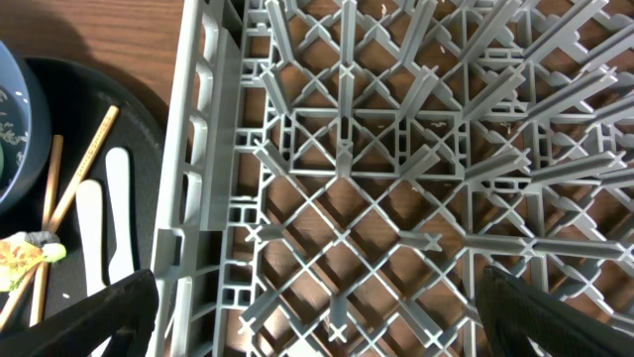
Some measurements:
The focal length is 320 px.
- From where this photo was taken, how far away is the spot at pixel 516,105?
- Maybe 0.269 meters.
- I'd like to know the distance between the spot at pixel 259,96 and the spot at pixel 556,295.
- About 0.299 meters apart.
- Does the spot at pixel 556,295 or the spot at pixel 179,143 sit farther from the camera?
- The spot at pixel 556,295 sits farther back.
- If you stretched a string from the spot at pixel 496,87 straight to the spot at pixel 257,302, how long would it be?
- The distance is about 0.217 meters.
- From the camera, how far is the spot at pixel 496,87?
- Roughly 0.215 meters.
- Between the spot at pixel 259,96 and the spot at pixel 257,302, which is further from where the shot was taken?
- It's the spot at pixel 259,96.
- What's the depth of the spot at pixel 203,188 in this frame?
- Roughly 0.235 meters from the viewpoint.
